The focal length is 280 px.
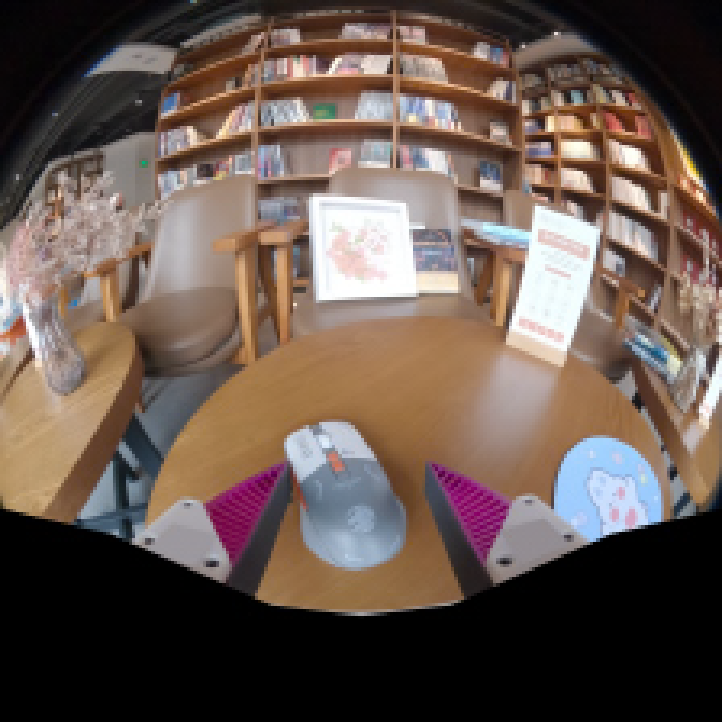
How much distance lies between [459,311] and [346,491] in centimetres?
65.6

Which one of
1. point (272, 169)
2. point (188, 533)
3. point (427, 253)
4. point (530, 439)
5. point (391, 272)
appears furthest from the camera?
point (272, 169)

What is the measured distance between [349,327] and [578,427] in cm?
34.4

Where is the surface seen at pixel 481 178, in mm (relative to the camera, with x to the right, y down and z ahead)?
(804, -1204, 1462)

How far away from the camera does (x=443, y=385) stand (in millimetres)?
311

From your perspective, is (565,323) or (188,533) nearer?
(188,533)

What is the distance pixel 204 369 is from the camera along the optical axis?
62.1cm

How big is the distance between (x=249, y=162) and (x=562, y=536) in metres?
2.02

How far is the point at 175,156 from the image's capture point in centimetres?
123.4

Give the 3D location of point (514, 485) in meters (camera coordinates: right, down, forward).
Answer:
(0.131, 0.108, 0.199)

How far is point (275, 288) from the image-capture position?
1.12 metres

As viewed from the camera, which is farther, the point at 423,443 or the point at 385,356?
the point at 385,356

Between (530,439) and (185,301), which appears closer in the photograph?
(530,439)

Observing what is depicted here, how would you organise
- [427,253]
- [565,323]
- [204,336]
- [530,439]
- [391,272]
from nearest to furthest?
[530,439], [565,323], [204,336], [391,272], [427,253]

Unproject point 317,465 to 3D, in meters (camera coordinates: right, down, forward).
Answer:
(-0.024, 0.058, 0.146)

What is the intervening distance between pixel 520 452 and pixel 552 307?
0.23 meters

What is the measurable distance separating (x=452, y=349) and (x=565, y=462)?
21.6 centimetres

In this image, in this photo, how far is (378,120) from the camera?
1.20 meters

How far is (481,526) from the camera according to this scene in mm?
85

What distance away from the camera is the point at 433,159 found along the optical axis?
1356mm

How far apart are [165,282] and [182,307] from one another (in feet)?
0.87

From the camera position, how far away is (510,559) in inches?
2.40

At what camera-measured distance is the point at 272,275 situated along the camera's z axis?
3.528ft
